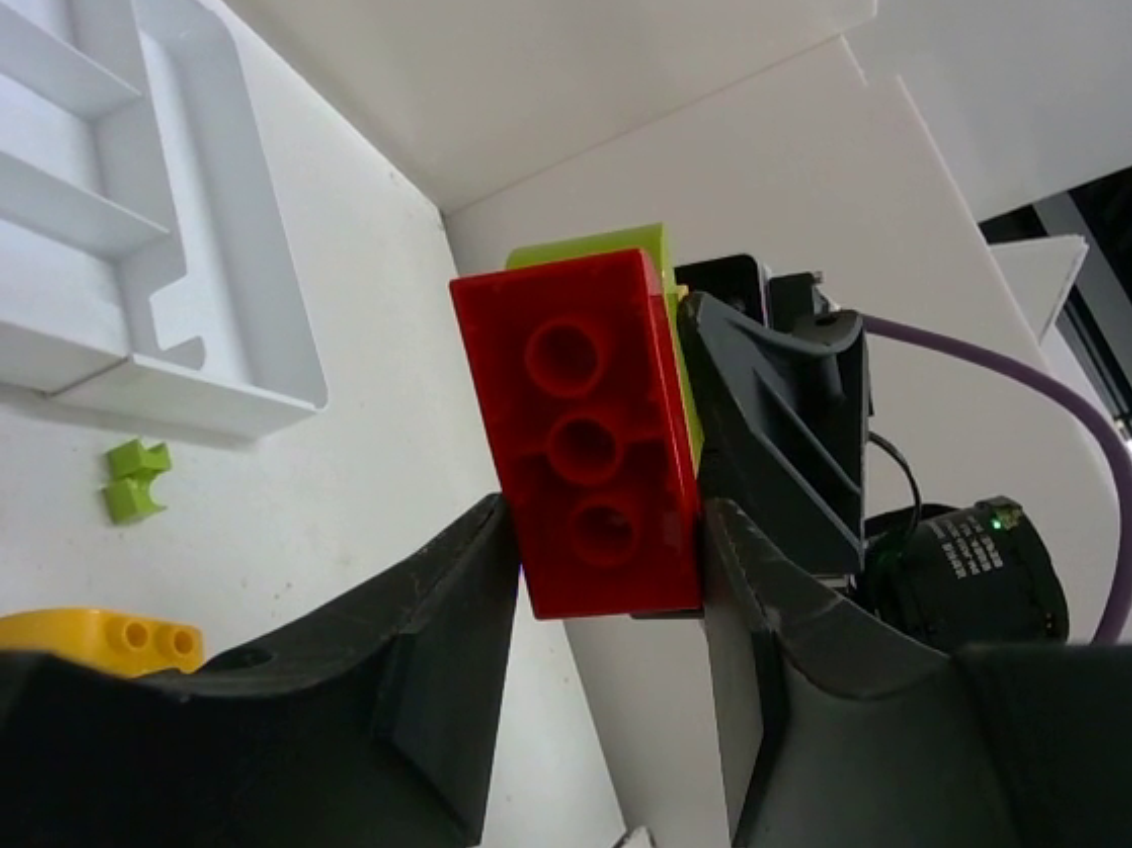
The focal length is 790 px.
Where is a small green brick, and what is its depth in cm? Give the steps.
Location: (136, 478)
Edge pixels: (135, 520), (139, 439)
Span in the image = √((139 - 135)² + (520 - 439)²) = 81 px
Actual span ≈ 3.4 cm
Depth = focal length × actual span / span in the image = 790 × 3.4 / 81 = 33.2 cm
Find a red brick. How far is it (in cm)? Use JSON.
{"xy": [588, 436], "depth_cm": 13.3}
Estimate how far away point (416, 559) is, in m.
0.11
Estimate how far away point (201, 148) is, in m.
0.47
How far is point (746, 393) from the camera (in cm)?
18.1
